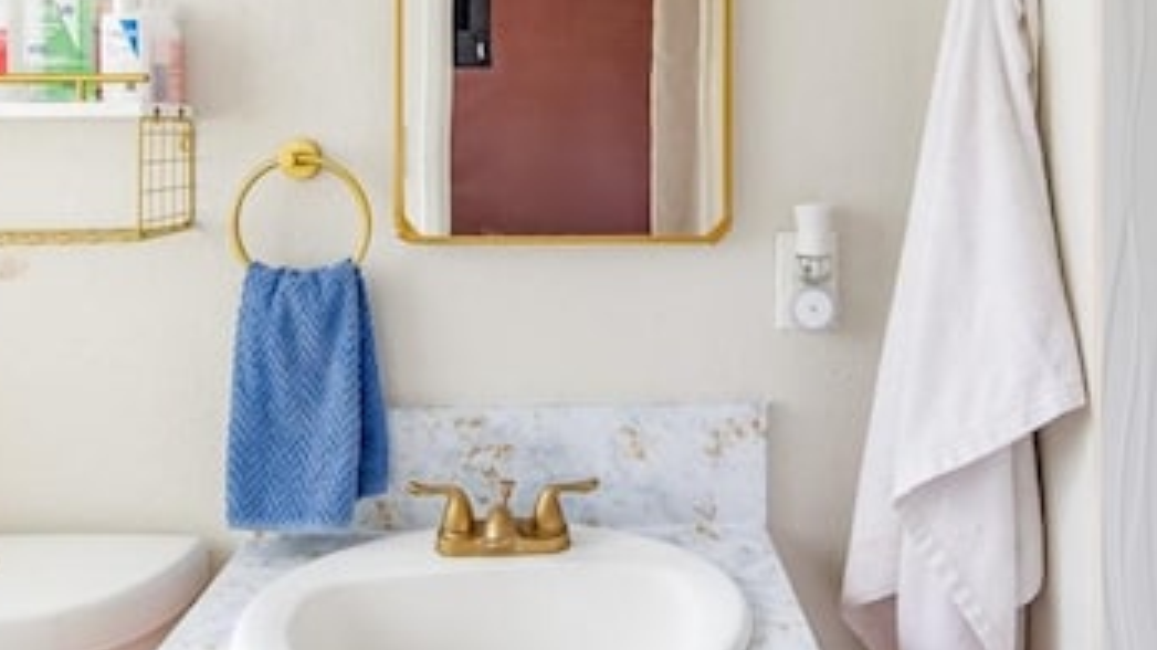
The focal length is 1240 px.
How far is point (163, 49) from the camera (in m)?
1.436
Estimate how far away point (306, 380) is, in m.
1.443
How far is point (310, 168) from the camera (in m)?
1.498
